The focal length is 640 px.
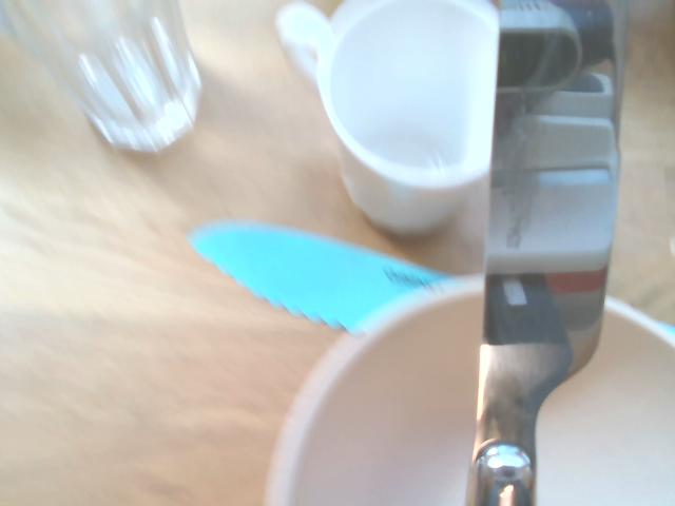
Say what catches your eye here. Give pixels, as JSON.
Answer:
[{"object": "turquoise serrated knife", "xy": [307, 274]}, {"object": "bowl", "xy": [369, 423]}, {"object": "white mug", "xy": [411, 105]}]

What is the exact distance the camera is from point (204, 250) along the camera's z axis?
0.320m
